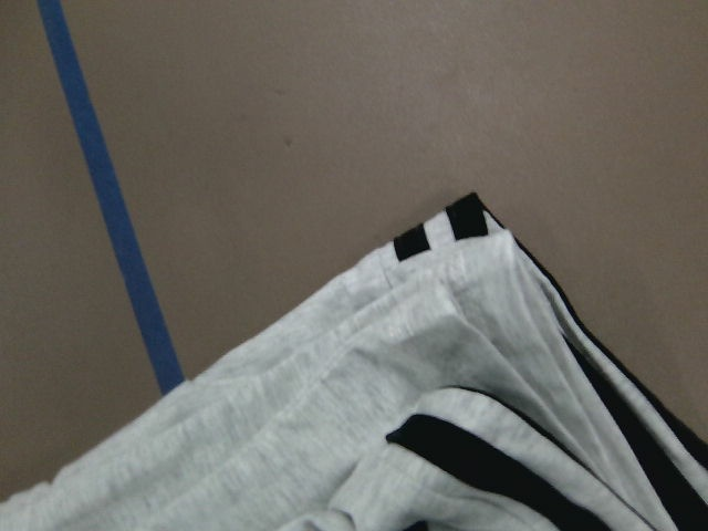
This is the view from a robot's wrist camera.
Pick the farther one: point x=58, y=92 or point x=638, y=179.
Point x=58, y=92.

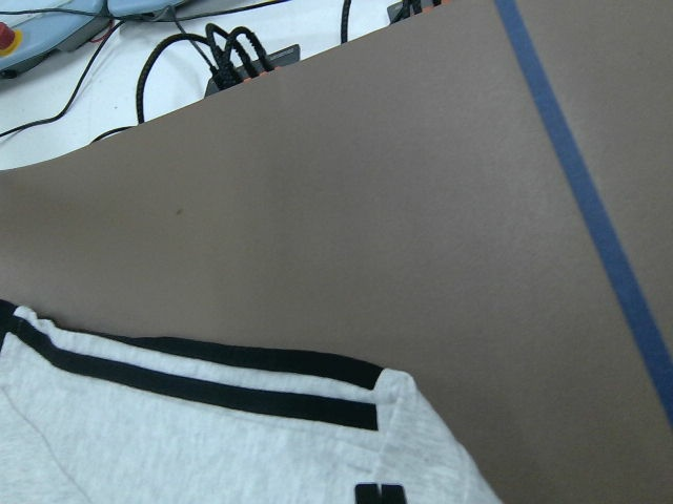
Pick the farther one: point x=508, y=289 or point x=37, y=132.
Point x=37, y=132.

